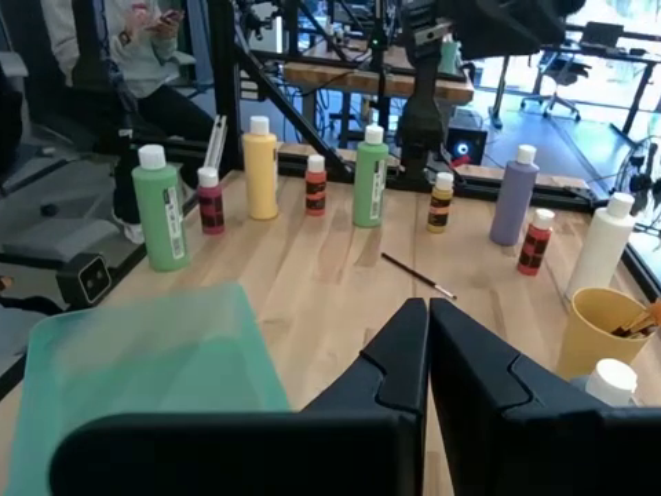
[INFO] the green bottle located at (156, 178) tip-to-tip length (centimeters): 16.6
